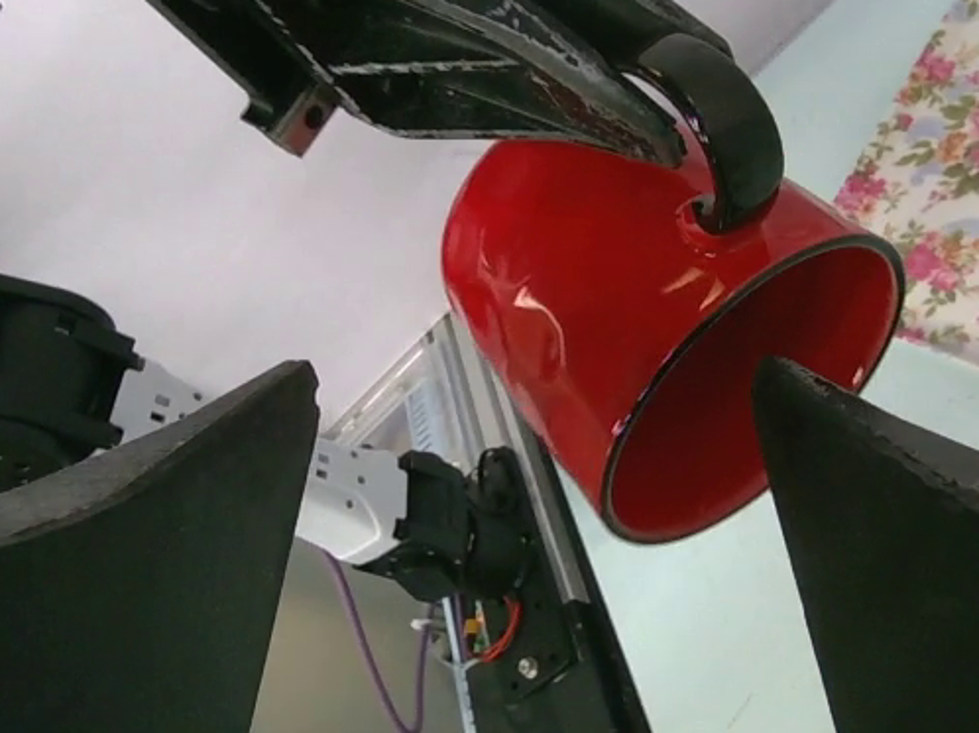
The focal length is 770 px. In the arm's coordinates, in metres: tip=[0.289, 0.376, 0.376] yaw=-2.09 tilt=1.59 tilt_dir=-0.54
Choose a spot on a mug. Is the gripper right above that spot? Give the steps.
Mug: pixel (624, 289)
Where the gripper would land: (581, 402)
Gap right in the picture ≈ 0.017 m
Gap up in the picture ≈ 0.017 m
Picture right, in the arm's axes = (cos(yaw), sin(yaw)) = (cos(-2.09), sin(-2.09)) = (-0.496, -0.868)
Picture up, in the arm's axes = (-sin(yaw), cos(yaw)) = (0.868, -0.496)
Move = gap right * picture right + gap up * picture up = 0.017 * (-0.496, -0.868) + 0.017 * (0.868, -0.496) = (0.006, -0.023) m
Target = tip + move = (0.289, 0.376) + (0.006, -0.023) = (0.295, 0.353) m
Distance to move = sqrt(0.006^2 + (-0.023)^2) = 0.024 m
Lined up (within 0.02 m)? 0.024 >= 0.02, so no
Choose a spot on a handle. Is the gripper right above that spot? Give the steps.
Handle: pixel (724, 112)
Where the gripper would land: (581, 402)
Gap right in the picture ≈ 0.054 m
Gap up in the picture ≈ 0.022 m
Picture right, in the arm's axes = (cos(yaw), sin(yaw)) = (cos(-2.09), sin(-2.09)) = (-0.496, -0.868)
Picture up, in the arm's axes = (-sin(yaw), cos(yaw)) = (0.868, -0.496)
Move = gap right * picture right + gap up * picture up = 0.054 * (-0.496, -0.868) + 0.022 * (0.868, -0.496) = (-0.008, -0.058) m
Target = tip + move = (0.289, 0.376) + (-0.008, -0.058) = (0.281, 0.318) m
Distance to move = sqrt((-0.008)^2 + (-0.058)^2) = 0.059 m
Lined up (within 0.02 m)? 0.059 >= 0.02, so no
